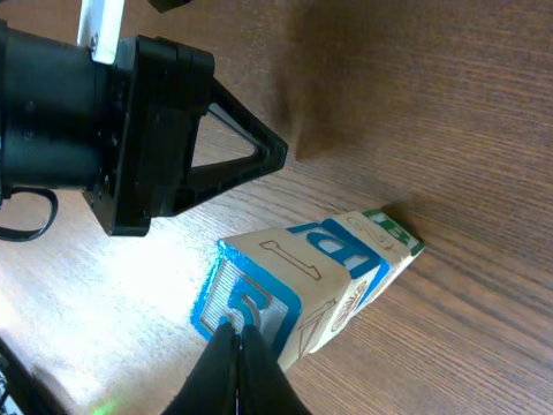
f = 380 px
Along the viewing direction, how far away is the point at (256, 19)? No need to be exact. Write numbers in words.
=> two hundred twenty-three millimetres
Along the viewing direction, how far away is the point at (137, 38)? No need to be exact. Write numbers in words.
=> one hundred eleven millimetres
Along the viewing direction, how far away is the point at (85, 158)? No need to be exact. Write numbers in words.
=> one hundred thirty-one millimetres
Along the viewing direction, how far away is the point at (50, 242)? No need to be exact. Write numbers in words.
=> three hundred sixty-six millimetres
